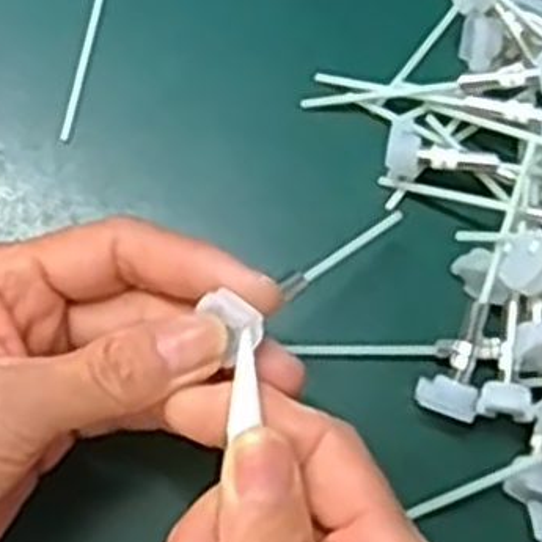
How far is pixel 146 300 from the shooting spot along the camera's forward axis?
0.983 ft

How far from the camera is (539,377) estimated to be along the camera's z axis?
347 mm

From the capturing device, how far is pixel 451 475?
34.3cm

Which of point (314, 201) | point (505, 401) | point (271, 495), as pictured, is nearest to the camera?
point (271, 495)

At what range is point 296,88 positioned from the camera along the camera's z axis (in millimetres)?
373

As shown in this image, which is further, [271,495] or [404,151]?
[404,151]

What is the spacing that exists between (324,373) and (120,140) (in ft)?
0.332

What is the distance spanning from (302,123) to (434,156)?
4.6 centimetres

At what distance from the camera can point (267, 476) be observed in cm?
26.8

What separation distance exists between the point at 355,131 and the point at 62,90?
0.100 meters

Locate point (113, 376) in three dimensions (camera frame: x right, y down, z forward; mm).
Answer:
(-38, 25, 275)

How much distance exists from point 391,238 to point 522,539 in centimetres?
9.8

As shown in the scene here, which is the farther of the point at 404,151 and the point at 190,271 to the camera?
the point at 404,151

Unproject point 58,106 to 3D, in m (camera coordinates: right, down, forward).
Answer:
(-0.071, -0.055, 0.366)

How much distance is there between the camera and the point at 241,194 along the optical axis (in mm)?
368

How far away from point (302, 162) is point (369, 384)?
0.076 meters

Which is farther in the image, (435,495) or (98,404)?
(435,495)

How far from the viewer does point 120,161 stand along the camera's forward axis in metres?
0.366

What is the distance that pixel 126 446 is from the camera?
348 millimetres

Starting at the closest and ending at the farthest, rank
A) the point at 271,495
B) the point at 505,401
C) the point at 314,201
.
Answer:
the point at 271,495 < the point at 505,401 < the point at 314,201

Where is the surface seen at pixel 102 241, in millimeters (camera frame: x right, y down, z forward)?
(-44, -8, 290)

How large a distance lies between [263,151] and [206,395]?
11.3cm

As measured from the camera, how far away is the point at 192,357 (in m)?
0.282
